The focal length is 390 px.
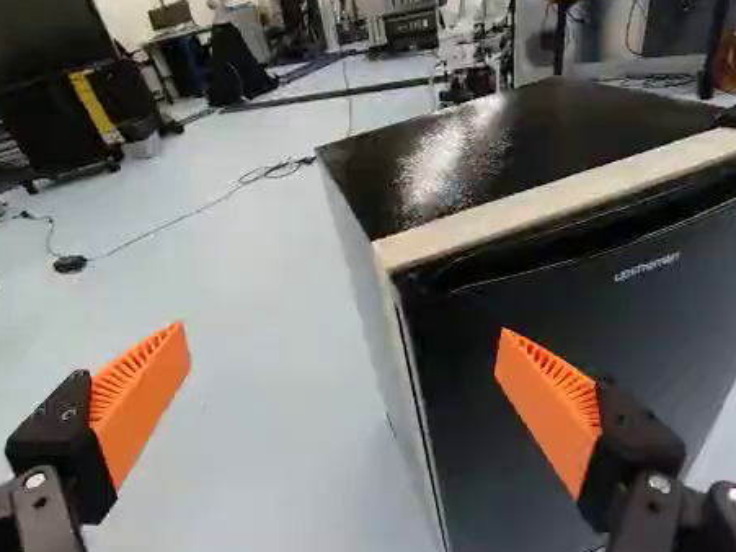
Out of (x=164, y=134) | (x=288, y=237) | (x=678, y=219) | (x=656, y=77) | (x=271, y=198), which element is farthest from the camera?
(x=164, y=134)

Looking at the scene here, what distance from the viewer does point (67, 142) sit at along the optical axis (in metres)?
3.418

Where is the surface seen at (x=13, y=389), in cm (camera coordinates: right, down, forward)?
(-138.2, 44.5, 146.4)

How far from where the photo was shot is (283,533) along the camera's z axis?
92.1cm

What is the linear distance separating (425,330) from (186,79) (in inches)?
282.03

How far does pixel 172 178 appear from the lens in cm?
317.0

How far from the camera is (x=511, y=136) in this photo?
523mm

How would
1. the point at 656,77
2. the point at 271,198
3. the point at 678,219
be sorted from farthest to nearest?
the point at 656,77
the point at 271,198
the point at 678,219

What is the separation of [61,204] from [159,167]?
86.9cm

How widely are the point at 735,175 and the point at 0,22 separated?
12.851 feet

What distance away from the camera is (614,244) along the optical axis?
14.11 inches

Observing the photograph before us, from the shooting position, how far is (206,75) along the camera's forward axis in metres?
5.186

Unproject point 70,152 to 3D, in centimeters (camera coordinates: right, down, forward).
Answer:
(-283.6, -117.2, 348.4)

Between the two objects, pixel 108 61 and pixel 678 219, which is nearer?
pixel 678 219

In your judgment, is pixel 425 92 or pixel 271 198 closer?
pixel 271 198

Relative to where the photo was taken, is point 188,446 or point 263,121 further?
point 263,121

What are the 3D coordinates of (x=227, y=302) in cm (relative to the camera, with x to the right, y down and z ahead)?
(-59.9, 11.6, 164.7)

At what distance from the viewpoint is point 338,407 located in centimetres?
116.0

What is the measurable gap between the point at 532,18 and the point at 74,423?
3756 millimetres

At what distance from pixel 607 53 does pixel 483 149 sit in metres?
3.438

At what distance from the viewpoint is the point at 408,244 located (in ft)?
1.228

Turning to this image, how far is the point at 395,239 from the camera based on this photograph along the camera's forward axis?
0.386 meters

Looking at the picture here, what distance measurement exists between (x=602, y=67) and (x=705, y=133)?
3396mm
